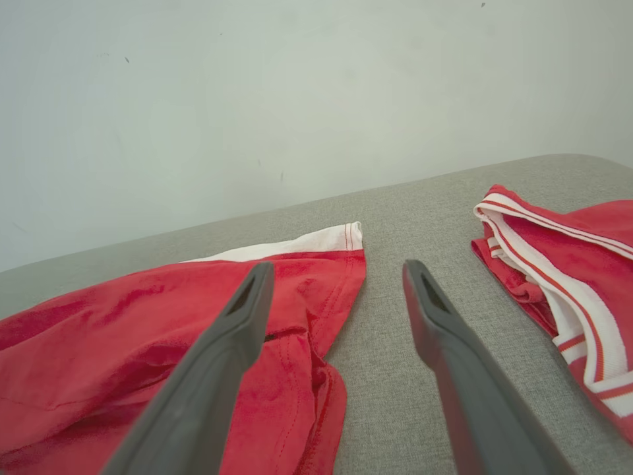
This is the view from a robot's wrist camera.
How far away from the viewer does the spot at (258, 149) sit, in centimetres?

Approximately 62.0 centimetres.

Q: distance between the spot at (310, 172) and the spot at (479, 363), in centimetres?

I'd say 58.9 centimetres.

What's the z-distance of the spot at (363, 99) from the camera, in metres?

It's roughly 0.564 metres from the lens.

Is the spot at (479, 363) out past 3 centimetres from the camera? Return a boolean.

True

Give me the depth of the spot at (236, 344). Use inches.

Roughly 3.2 inches.

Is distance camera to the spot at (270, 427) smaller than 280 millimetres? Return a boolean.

True

